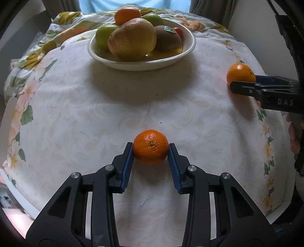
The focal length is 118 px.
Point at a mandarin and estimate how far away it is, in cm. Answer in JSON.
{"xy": [151, 146], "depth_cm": 10.1}
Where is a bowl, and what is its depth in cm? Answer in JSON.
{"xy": [141, 65], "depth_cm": 13.8}
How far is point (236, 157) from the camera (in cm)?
12.1
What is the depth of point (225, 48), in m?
0.23
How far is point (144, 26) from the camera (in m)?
0.12
